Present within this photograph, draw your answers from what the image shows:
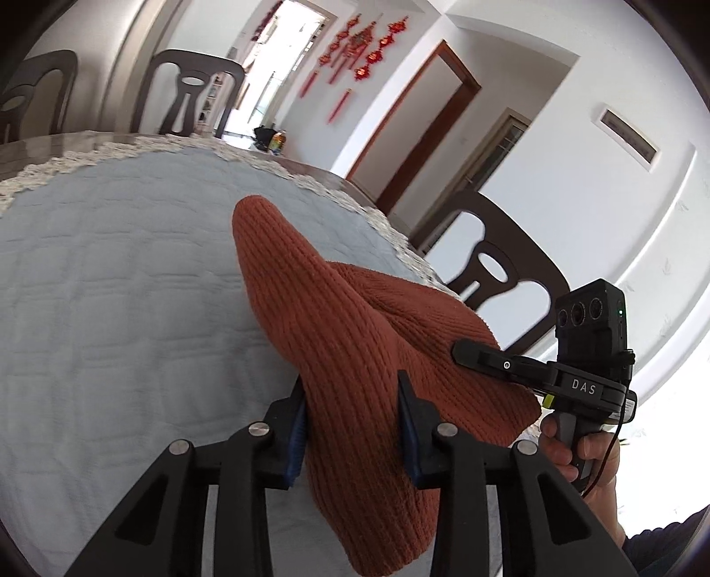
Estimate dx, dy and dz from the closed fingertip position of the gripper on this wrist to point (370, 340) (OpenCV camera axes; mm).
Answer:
(9, -19, -16)

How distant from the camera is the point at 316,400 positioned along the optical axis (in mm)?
104

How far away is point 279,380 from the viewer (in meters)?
0.186

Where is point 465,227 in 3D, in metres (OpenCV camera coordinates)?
(0.668, -0.451, 1.453)

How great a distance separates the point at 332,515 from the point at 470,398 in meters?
0.122

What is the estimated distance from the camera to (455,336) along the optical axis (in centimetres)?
19.3

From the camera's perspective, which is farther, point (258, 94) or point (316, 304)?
point (258, 94)

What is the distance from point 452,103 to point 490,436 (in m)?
3.257

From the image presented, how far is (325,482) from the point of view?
9.5cm

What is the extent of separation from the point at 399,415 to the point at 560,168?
5.303ft

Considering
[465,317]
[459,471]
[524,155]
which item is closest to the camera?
[459,471]

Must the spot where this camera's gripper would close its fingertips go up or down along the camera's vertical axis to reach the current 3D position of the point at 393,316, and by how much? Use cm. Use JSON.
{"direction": "up", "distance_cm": 2.6}

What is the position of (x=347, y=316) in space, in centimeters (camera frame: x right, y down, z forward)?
(-0.1, 0.5, 11.9)

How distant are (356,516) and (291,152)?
321.6 centimetres

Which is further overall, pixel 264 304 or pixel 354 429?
pixel 264 304

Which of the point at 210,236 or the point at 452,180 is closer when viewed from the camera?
the point at 210,236

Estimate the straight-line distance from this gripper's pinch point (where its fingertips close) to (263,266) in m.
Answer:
0.071

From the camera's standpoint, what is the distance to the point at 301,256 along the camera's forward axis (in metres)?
0.137

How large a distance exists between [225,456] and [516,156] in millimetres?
1718

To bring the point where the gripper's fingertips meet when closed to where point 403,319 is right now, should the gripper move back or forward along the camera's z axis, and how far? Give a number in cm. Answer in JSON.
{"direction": "forward", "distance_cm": 6.2}

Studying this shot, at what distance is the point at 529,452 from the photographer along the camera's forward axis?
0.216 ft

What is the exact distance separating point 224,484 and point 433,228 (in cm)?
67.7

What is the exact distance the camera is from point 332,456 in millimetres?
97

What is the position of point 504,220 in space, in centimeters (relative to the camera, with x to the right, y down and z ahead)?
(36.1, -19.8, 54.8)

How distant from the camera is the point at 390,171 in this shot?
110.97 inches

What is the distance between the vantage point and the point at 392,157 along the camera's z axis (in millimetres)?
2637

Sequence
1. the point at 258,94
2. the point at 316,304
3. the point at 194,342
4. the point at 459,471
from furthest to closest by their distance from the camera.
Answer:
the point at 258,94 > the point at 194,342 > the point at 316,304 > the point at 459,471
